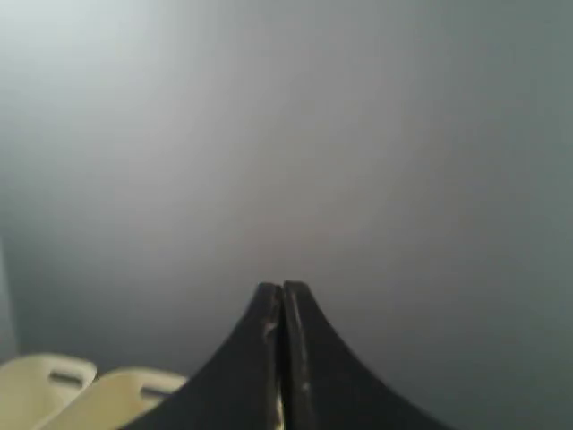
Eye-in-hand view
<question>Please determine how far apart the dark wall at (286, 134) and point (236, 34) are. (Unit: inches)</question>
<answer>7.4</answer>
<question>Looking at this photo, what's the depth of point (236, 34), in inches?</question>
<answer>29.4</answer>
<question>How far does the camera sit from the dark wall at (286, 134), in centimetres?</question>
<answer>78.2</answer>
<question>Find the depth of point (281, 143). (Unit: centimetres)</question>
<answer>78.9</answer>
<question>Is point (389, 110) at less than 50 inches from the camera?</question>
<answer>Yes</answer>
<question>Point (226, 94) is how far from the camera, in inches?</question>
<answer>30.9</answer>
